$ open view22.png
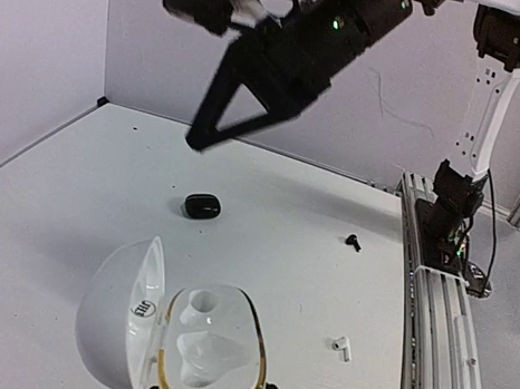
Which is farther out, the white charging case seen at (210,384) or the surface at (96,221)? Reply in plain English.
For the white charging case seen at (210,384) versus the surface at (96,221), the deeper object is the surface at (96,221).
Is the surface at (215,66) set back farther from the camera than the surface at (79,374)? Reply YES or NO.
YES
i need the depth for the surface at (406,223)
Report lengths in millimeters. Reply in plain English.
The surface at (406,223) has a depth from the camera of 695 mm.
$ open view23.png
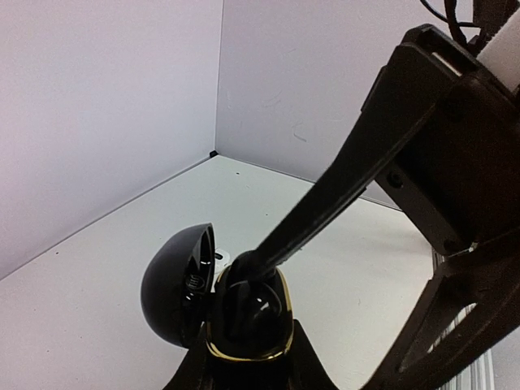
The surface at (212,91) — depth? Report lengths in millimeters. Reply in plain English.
In camera coordinates, the surface at (212,91) has a depth of 857 mm.
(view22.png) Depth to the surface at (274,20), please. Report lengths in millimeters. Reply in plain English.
The surface at (274,20) appears at a camera distance of 239 mm.
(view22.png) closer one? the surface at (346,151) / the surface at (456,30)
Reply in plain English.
Checking the surface at (346,151) against the surface at (456,30), the one with less depth is the surface at (456,30).
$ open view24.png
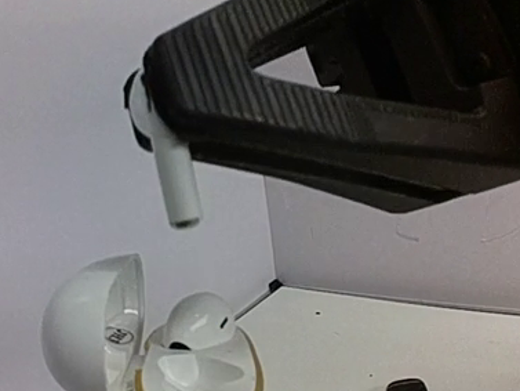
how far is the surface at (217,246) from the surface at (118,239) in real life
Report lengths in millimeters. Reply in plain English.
The direct distance between the surface at (118,239) and the surface at (217,246) works out to 230 mm.
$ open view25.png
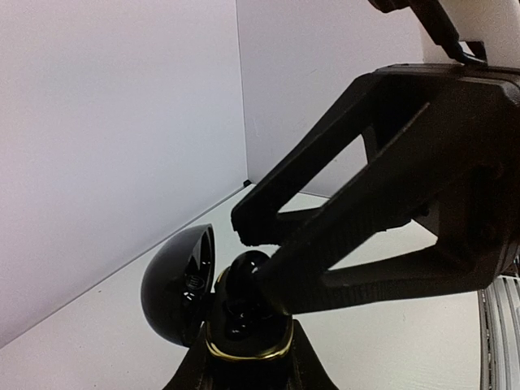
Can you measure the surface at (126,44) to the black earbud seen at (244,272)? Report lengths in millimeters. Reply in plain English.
Measured in 3D, the distance from the surface at (126,44) to the black earbud seen at (244,272) is 586 mm.
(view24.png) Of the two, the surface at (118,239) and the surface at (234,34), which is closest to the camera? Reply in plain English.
Of the surface at (118,239) and the surface at (234,34), the shallower in depth is the surface at (234,34).
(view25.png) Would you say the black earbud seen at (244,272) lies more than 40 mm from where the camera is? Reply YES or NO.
YES
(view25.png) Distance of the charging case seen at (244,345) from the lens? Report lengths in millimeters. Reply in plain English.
In camera coordinates, the charging case seen at (244,345) has a depth of 66 mm.
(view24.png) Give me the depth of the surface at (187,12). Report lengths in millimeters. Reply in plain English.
From where the picture was taken, the surface at (187,12) is about 778 mm away.
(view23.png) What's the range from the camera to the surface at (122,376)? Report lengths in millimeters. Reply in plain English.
The surface at (122,376) lies at roughly 275 mm from the camera.
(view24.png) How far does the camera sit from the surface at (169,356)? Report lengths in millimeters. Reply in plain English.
Seen from the camera, the surface at (169,356) lies at a depth of 81 mm.
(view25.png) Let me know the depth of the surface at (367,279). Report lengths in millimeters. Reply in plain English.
Relative to the camera, the surface at (367,279) sits at a depth of 66 mm.
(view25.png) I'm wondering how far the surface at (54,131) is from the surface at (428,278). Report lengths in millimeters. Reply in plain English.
A straight line from the surface at (428,278) to the surface at (54,131) would be 548 mm long.
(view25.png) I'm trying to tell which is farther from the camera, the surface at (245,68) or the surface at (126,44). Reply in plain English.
Between the surface at (245,68) and the surface at (126,44), the greater distance from the camera belongs to the surface at (245,68).
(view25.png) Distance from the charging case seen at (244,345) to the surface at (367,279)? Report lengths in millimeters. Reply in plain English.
The segment joining the surface at (367,279) and the charging case seen at (244,345) has a length of 37 mm.
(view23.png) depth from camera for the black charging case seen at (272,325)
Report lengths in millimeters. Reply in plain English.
The black charging case seen at (272,325) sits 74 mm from the camera.
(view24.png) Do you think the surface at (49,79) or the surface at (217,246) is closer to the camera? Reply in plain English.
Between the surface at (217,246) and the surface at (49,79), the nearer to the camera turns out to be the surface at (49,79).
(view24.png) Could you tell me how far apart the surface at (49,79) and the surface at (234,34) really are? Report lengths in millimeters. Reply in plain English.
The distance separating the surface at (49,79) and the surface at (234,34) is roughly 568 mm.
